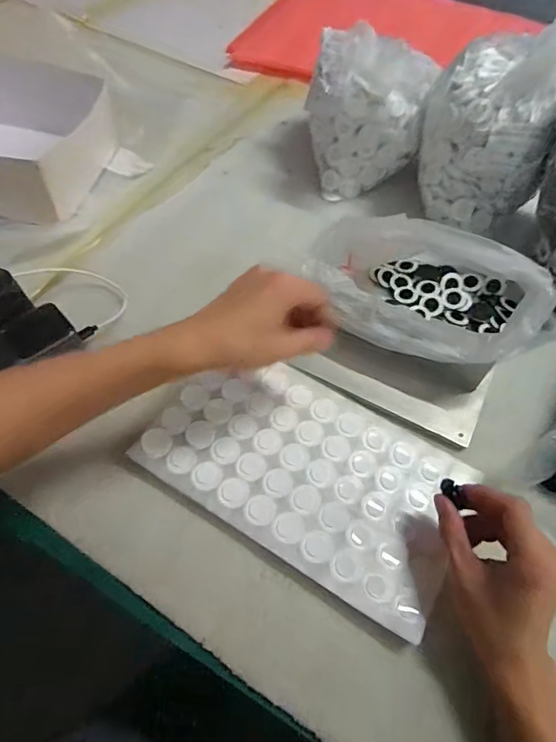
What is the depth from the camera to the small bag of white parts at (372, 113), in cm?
62.1
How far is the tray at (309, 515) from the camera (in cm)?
43.5
